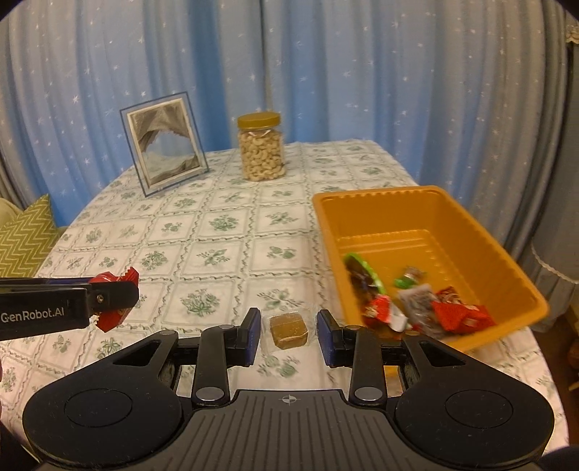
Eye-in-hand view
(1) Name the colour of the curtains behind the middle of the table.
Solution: The curtains are blue.
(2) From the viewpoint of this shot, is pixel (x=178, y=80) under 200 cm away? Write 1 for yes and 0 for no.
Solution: 1
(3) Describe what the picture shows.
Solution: A black gripper is over a table with a patterned white cloth, on which there are an open yellow-orange box of small colourful items, a jar with a yellow lid and a framed mirror or picture, with curtains behind.
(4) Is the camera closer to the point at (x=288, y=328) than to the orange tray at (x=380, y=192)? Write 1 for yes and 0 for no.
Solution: 1
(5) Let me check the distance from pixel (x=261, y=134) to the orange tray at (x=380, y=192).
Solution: 28.4 cm.
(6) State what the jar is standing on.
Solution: The table with the patterned cloth.
